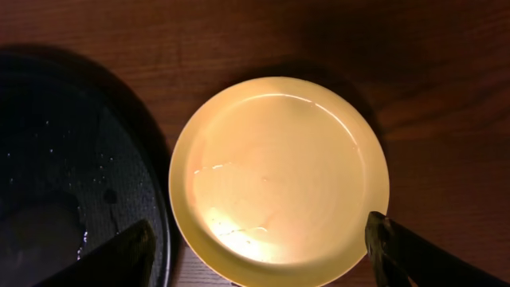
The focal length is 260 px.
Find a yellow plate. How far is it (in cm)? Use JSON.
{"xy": [278, 175], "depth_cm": 23.9}
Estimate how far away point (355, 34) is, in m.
0.23
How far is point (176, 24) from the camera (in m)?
0.25
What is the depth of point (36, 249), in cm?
27.6
